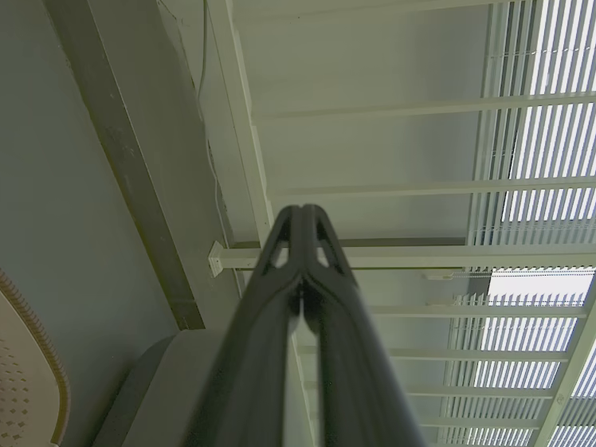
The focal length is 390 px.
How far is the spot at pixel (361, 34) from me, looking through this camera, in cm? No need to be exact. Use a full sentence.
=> Along the camera's viewing axis, the spot at pixel (361, 34) is 84 cm out.
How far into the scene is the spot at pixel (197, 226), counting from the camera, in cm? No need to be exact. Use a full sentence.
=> The scene depth at the spot at pixel (197, 226) is 96 cm.
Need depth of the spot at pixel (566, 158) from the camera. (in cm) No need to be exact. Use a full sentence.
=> Seen from the camera, the spot at pixel (566, 158) lies at a depth of 85 cm.
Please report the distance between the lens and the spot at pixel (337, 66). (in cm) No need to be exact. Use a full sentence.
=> The depth of the spot at pixel (337, 66) is 88 cm.
